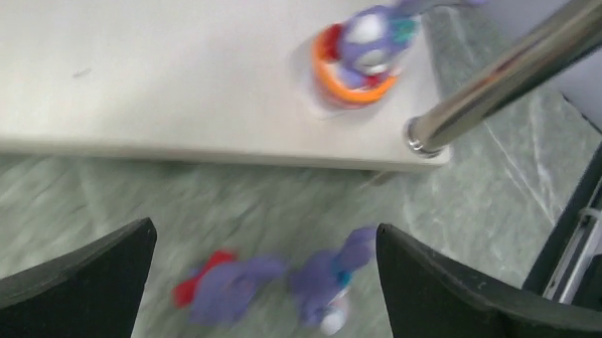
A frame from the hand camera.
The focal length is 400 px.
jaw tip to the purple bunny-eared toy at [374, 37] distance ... 104 millimetres
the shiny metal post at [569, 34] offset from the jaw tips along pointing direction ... 73 millimetres
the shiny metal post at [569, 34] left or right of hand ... right
